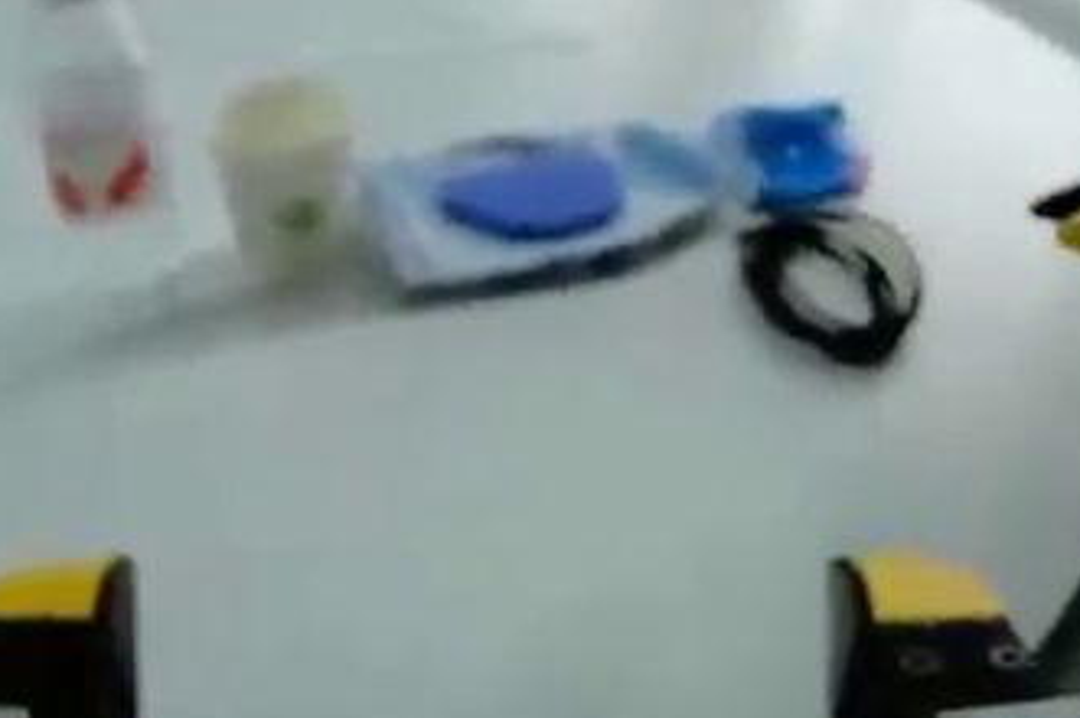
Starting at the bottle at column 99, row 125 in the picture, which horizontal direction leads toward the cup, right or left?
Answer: right
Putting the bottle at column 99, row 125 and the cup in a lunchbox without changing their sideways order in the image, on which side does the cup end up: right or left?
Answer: right
